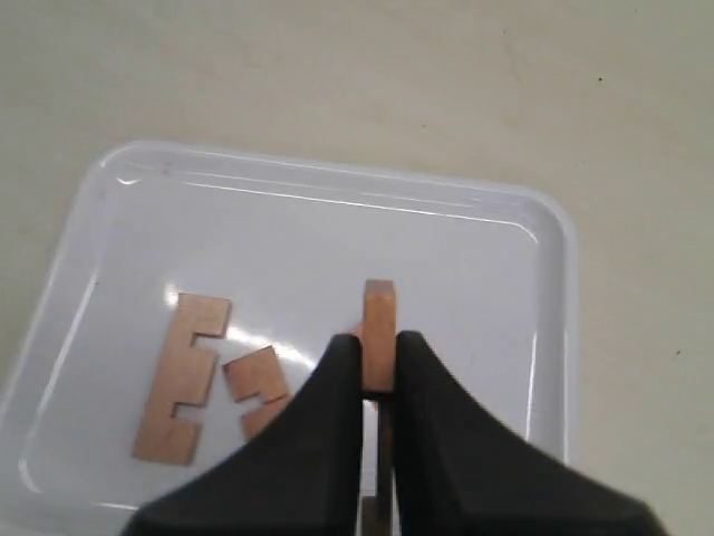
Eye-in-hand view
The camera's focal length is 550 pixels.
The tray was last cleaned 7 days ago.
[request] Which is farther out, pixel (x=147, y=38) or the stick at (x=379, y=322)?
[reply] pixel (x=147, y=38)
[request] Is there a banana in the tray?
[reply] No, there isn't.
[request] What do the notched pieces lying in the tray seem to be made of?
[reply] They seem to be made of wood.
[request] Give the depth of pixel (x=600, y=258) relative to the camera. Give it in mm.
[reply] 295mm
[request] Give the depth of pixel (x=416, y=417) relative to the camera. Give it in mm.
[reply] 82mm
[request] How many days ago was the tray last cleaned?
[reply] The tray was last cleaned 7 days ago.
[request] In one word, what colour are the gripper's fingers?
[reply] Black
